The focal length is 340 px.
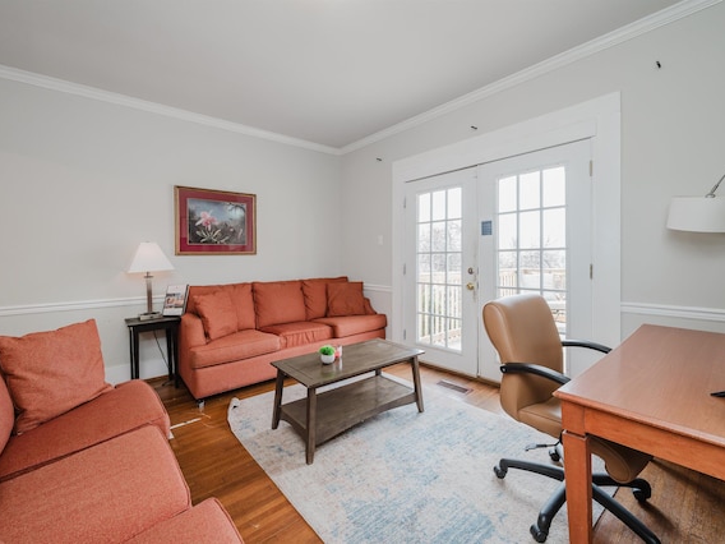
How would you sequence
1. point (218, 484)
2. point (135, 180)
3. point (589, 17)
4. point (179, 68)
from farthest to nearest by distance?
point (135, 180)
point (179, 68)
point (589, 17)
point (218, 484)

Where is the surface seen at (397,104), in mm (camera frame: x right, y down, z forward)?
(357, -1705, 3462)

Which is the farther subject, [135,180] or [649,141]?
[135,180]

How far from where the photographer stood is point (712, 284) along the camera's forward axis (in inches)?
81.9

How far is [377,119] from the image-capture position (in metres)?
3.85

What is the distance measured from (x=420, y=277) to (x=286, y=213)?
75.2 inches

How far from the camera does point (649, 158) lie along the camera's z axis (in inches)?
89.9

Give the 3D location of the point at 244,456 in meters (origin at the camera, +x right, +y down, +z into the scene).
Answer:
(-0.72, 1.13, 2.09)

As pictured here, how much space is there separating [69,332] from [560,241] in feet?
11.0

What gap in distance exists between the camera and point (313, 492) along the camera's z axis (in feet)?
5.78

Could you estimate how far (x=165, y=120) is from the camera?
3515mm

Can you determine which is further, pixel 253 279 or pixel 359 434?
pixel 253 279

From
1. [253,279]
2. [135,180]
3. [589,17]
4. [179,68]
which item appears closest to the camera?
[589,17]

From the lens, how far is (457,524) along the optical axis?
5.04ft

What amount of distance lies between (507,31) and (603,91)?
0.84 m

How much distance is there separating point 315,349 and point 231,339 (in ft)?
2.77

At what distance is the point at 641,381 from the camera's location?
122 cm

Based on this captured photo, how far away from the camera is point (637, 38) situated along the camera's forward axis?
91.0 inches

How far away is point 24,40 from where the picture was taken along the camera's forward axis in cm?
241

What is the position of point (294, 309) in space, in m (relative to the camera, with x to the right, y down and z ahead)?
(-0.80, 0.44, 3.99)

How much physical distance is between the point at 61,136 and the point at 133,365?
2.12m

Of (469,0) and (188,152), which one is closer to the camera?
(469,0)

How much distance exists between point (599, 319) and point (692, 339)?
79cm
